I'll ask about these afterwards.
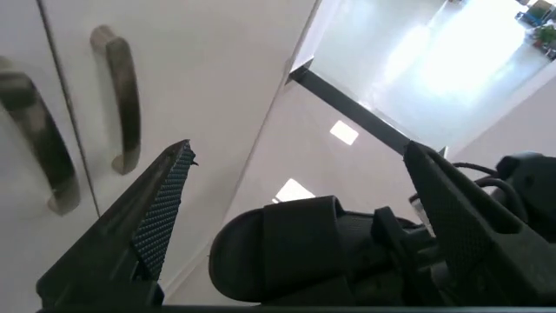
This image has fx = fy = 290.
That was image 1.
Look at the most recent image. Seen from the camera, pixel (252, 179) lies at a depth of 91.7 cm.
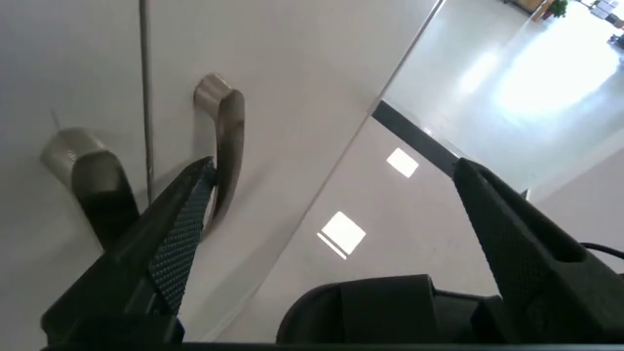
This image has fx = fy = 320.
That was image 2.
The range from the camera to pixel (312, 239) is 82.9 cm.
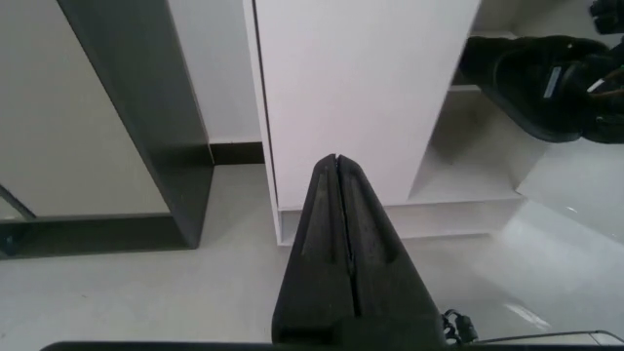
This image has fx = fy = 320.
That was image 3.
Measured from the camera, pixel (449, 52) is 28.4 cm away.
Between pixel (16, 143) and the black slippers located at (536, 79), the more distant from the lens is pixel (16, 143).
